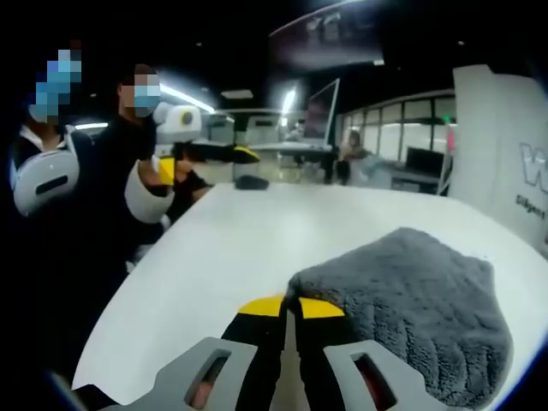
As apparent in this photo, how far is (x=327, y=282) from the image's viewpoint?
0.355 ft

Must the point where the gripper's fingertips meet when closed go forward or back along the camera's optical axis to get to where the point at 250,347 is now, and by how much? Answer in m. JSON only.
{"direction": "back", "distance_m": 0.067}

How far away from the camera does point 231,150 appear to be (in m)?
0.289

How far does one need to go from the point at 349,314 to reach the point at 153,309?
0.538ft

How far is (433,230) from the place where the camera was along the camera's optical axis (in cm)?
30.8

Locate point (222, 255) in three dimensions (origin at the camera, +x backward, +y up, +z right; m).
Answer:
(-0.213, -0.053, -0.078)

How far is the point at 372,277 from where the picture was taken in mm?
110

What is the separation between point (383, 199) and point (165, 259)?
568mm

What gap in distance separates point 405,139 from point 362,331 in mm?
4800

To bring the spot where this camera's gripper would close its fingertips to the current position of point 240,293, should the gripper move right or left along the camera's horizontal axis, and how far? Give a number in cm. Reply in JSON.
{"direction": "left", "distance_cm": 5.5}

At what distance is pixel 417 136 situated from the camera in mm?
3039

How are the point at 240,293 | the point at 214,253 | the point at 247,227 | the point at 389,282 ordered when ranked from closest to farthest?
the point at 389,282
the point at 240,293
the point at 214,253
the point at 247,227

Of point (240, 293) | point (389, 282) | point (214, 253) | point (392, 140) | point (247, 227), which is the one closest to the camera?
point (389, 282)

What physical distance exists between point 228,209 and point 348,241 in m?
0.239

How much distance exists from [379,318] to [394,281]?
3.8cm

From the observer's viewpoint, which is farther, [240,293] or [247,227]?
[247,227]

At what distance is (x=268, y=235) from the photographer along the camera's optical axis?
0.269 m

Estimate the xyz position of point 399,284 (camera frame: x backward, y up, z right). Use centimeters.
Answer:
(-10.1, -5.0, 7.9)

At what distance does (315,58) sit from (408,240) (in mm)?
700

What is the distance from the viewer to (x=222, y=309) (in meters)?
0.138

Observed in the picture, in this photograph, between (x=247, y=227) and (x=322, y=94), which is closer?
(x=247, y=227)

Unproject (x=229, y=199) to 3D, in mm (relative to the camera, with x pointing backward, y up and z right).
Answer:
(-414, 31, -130)

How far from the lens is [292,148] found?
1.745 ft

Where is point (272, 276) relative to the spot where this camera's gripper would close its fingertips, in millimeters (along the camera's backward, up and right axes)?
(-59, -13, -25)

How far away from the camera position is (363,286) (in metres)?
0.102

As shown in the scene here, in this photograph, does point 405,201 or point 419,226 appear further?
point 405,201

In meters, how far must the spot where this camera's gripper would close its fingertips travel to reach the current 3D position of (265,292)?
0.052
